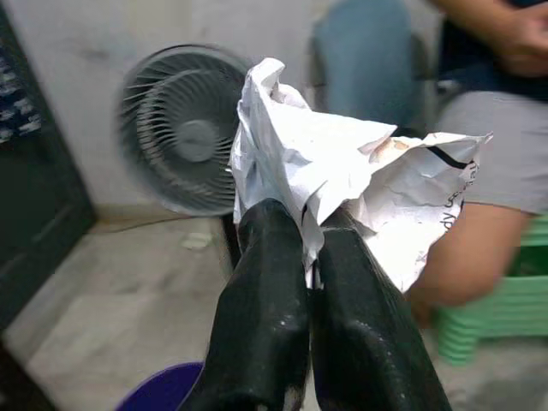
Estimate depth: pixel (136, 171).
Roughly 541 millimeters
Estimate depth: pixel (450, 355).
Roughly 876 millimeters
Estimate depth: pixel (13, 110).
Roughly 1084 millimeters
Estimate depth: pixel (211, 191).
Roughly 558 millimeters
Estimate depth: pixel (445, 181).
Roughly 99 millimeters
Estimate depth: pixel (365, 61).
Roughly 1097 millimeters
